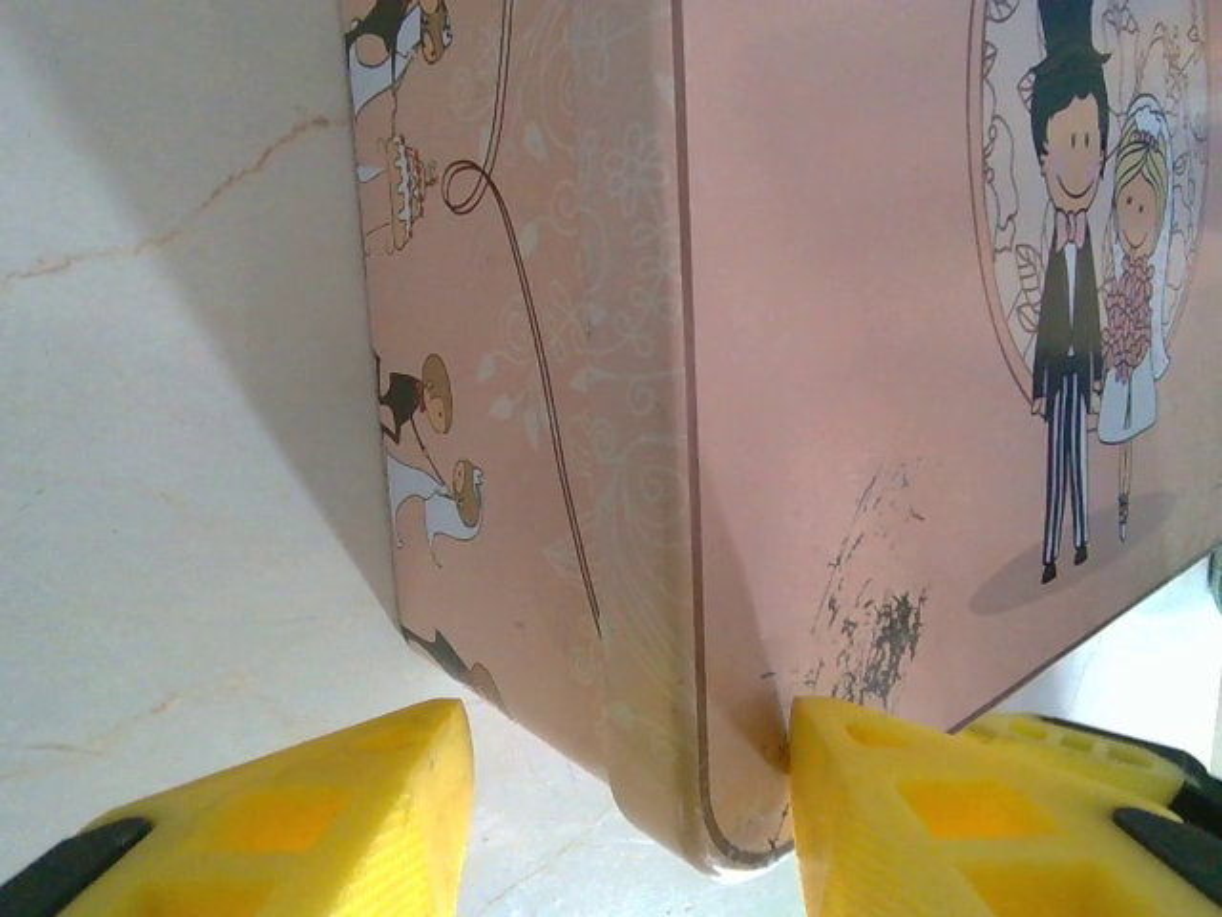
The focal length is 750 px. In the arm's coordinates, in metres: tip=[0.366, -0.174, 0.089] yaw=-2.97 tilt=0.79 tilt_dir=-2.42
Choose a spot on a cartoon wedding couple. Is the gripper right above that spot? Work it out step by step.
Cartoon wedding couple: pixel (1068, 316)
Where the gripper would land: (624, 736)
Gap right in the picture: about 0.100 m
Gap up in the picture: about 0.057 m
Picture right, in the arm's axes = (cos(yaw), sin(yaw)) = (cos(-2.97), sin(-2.97)) = (-0.985, -0.171)
Picture up, in the arm's axes = (-sin(yaw), cos(yaw)) = (0.171, -0.985)
Move = gap right * picture right + gap up * picture up = 0.100 * (-0.985, -0.171) + 0.057 * (0.171, -0.985) = (-0.089, -0.073) m
Target = tip + move = (0.366, -0.174) + (-0.089, -0.073) = (0.277, -0.247) m
Length of the move = sqrt((-0.089)^2 + (-0.073)^2) = 0.115 m
Lined up (within 0.02 m)? 0.115 >= 0.02, so no
